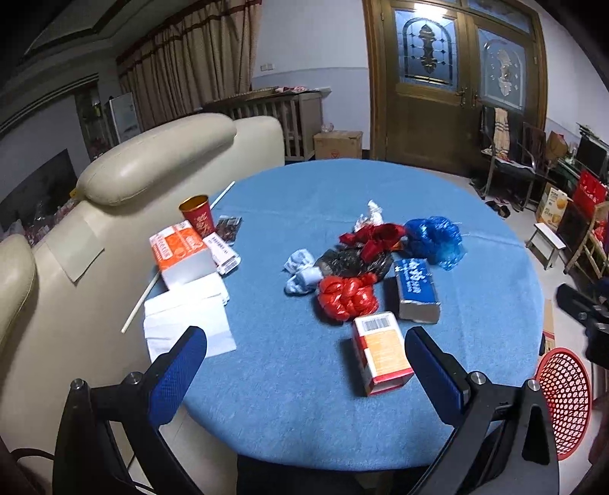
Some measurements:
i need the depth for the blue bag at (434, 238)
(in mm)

339 mm

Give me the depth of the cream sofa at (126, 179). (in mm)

368 mm

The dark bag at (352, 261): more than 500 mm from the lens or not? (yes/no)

No

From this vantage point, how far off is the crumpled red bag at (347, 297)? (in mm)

285 mm

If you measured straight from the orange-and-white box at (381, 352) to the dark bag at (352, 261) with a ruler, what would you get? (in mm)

141 mm

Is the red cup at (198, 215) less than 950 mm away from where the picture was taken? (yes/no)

Yes

